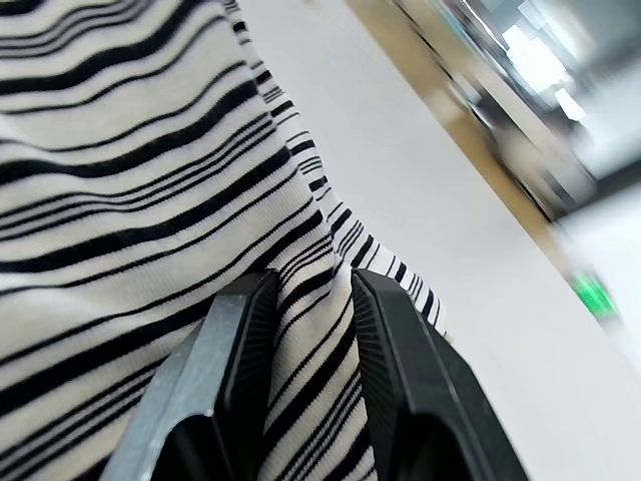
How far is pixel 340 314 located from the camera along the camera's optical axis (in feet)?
0.34

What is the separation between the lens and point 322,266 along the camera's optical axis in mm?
105

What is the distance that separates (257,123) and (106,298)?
0.244 ft

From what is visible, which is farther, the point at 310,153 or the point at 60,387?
the point at 310,153

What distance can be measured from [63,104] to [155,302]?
59mm

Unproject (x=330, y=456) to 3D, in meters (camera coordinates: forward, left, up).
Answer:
(0.083, -0.003, -0.054)

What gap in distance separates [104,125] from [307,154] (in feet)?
0.24

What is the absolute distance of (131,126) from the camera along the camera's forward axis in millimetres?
89

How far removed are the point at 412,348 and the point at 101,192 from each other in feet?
0.28

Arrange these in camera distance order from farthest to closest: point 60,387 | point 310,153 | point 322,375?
point 310,153, point 322,375, point 60,387

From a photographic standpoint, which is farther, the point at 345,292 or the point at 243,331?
the point at 345,292

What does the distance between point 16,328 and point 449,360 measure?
89mm

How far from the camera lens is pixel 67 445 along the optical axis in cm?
6.2

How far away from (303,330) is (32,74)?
0.336ft

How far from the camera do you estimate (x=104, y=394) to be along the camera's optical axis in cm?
6.8

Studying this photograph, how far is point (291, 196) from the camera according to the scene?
108mm

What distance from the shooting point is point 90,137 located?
0.271 feet

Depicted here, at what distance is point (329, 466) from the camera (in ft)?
0.27

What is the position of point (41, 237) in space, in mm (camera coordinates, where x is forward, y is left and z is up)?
(69, 64, 4)

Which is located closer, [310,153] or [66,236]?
[66,236]

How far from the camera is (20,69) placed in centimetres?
7.8

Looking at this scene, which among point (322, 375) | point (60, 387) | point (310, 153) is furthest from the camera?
point (310, 153)

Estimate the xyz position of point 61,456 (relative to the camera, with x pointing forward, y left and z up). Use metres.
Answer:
(0.061, 0.053, -0.041)
